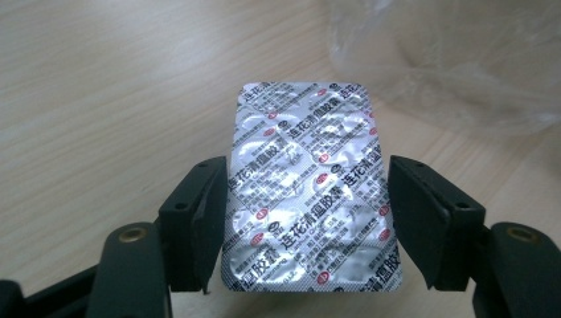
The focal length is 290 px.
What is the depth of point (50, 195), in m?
0.136
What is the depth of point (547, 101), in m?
0.155
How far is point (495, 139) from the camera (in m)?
0.166
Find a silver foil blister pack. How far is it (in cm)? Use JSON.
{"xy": [310, 241], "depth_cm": 8.6}
